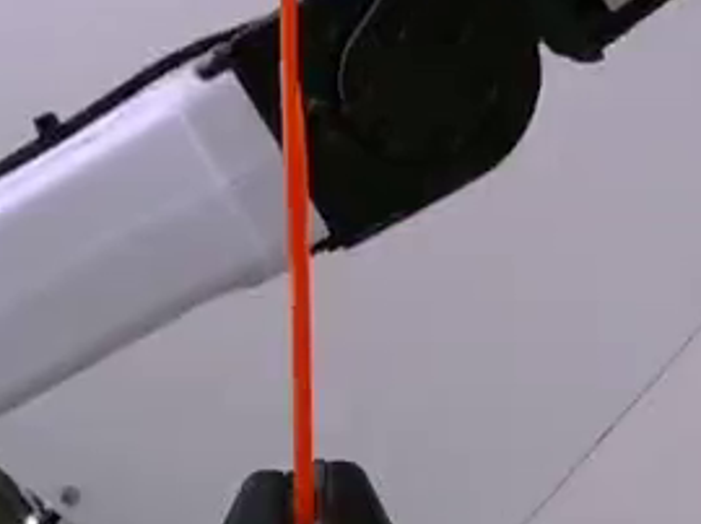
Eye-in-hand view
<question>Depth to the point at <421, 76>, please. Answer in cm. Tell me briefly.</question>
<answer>The point at <421, 76> lies at roughly 22.8 cm from the camera.</answer>
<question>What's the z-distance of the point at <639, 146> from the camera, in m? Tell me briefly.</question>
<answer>In this image, the depth of the point at <639, 146> is roughly 0.787 m.</answer>
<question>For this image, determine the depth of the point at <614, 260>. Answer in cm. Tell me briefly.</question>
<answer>From the viewpoint of this photo, the point at <614, 260> is 80.7 cm away.</answer>
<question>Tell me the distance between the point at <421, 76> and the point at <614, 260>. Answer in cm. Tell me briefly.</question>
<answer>Taking depth into account, the point at <421, 76> and the point at <614, 260> are 61.0 cm apart.</answer>
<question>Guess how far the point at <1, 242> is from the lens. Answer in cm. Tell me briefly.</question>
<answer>The point at <1, 242> sits 25.5 cm from the camera.</answer>
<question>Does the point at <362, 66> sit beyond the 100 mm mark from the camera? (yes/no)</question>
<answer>yes</answer>
